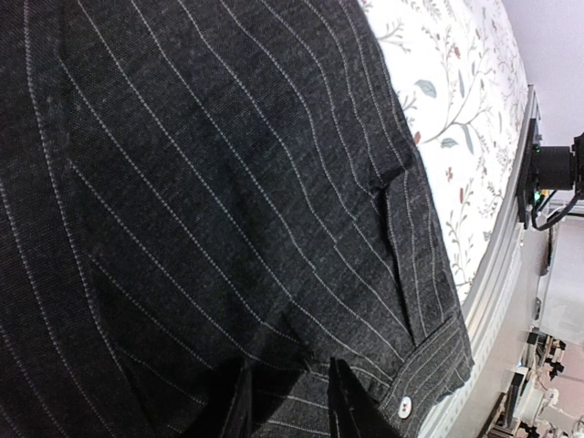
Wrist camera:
How far into the scene is the point at (27,159), counting from the camera in m? Just the number. 0.05
How far apart, point to point, are the point at (128,399) and the point at (523,313) in m? Just the number. 0.60
Less than 0.17 m between the lens and the point at (272,276)? yes
How far back from the lens is the point at (379,189) in m? Just the number. 0.13
How much farther off is the point at (374,95) than the point at (128,399) in m? Just the number. 0.06
Compare the depth of the point at (523,313) and the point at (286,392); which is closer to the camera? point at (286,392)
I want to know how far the point at (374,95) is from the point at (27,159). I need it in m. Just the number. 0.12
